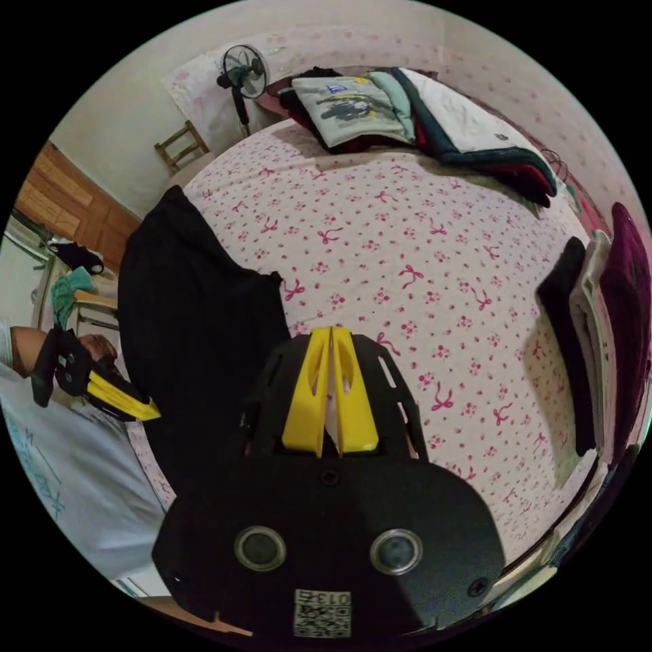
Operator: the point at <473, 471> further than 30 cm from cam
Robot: No
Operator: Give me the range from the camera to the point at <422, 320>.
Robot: About 19.3 cm
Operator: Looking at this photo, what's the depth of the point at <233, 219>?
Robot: About 25.7 cm
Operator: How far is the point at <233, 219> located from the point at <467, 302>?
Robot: About 35.9 cm
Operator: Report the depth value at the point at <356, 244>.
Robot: About 21.9 cm
